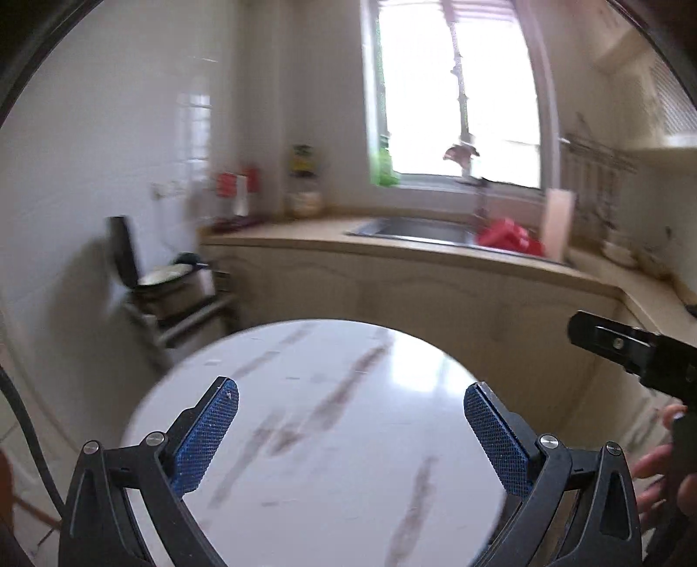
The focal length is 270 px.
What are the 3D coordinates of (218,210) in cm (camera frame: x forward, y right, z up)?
(130.7, -67.6, 50.7)

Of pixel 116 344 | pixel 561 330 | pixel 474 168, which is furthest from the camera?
pixel 474 168

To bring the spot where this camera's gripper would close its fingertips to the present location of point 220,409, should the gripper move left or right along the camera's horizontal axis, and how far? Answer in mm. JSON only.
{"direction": "left", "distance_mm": 49}

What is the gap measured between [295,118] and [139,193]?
0.97 metres

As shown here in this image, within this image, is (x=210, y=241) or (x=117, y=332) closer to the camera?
(x=117, y=332)

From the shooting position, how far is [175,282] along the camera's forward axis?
90.7 centimetres

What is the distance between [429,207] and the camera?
1.32 m

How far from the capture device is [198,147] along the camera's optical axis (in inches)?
44.04

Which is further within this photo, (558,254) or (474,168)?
(474,168)

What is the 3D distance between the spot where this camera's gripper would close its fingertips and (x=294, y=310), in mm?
1103

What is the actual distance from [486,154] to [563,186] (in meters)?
0.43

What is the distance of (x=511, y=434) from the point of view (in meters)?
0.07

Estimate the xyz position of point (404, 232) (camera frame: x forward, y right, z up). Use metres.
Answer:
(1.128, 0.237, 0.309)

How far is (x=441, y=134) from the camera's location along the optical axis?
47.71 inches

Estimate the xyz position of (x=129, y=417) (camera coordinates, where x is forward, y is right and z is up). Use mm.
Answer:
(969, -1048, -531)

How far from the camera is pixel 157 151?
92.4 cm

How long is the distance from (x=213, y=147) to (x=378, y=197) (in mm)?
940

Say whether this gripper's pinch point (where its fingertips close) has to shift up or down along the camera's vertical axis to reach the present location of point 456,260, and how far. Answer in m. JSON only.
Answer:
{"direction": "up", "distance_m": 0.178}

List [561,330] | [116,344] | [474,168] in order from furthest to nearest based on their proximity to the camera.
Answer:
1. [474,168]
2. [116,344]
3. [561,330]

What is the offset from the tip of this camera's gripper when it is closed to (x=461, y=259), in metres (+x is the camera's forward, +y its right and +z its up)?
(0.683, 0.354, 0.180)

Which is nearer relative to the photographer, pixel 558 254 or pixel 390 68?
pixel 558 254

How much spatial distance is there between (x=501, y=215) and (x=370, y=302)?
0.82 m

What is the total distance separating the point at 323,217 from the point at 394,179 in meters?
0.43

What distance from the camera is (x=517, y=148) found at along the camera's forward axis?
3.533 ft

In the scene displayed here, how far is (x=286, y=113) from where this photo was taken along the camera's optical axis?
1.29 m

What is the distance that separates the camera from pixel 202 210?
1.25m
